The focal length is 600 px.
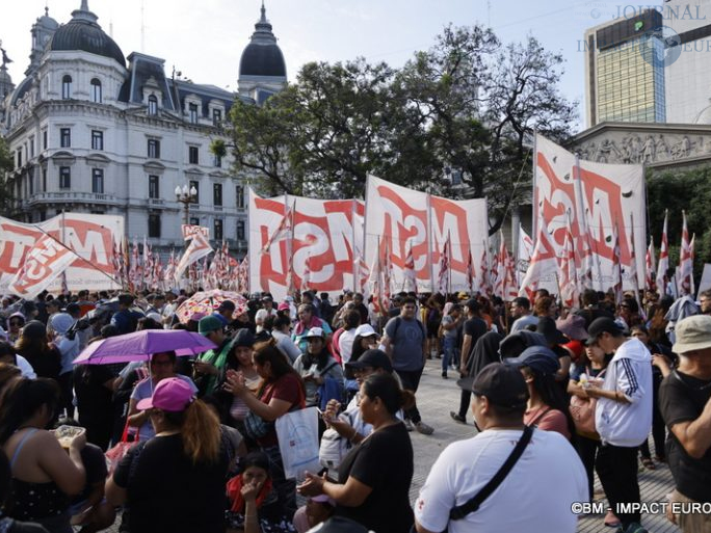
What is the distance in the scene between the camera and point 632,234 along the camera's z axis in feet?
40.5

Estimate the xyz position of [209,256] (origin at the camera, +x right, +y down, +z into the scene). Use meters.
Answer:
(-12.20, -0.87, 50.77)

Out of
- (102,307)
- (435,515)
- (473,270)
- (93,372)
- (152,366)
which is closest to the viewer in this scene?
(435,515)

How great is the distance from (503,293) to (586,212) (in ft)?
9.21

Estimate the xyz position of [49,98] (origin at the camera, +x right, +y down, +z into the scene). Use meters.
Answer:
(-24.05, -13.24, 48.06)

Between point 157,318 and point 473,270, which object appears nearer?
point 157,318

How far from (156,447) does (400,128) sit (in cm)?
2304

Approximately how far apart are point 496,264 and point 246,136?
1424 centimetres

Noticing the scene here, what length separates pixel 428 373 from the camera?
1239 cm

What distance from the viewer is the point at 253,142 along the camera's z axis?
87.7ft

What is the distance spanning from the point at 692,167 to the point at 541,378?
126 feet

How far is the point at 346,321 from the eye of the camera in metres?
6.74

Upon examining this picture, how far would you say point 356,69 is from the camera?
2493 centimetres

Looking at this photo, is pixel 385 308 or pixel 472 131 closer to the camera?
pixel 385 308

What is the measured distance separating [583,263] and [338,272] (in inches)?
245

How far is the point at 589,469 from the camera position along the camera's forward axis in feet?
16.2

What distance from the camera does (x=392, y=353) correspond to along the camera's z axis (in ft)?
25.0

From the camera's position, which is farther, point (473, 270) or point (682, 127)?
point (682, 127)

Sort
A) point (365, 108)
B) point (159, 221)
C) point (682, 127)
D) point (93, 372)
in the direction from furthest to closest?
point (159, 221), point (682, 127), point (365, 108), point (93, 372)

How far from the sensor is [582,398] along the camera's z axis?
15.2ft

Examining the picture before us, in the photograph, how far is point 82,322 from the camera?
8.03 meters

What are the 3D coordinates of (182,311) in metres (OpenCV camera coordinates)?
(-2.10, 0.54, 7.37)

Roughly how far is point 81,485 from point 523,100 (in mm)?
25757
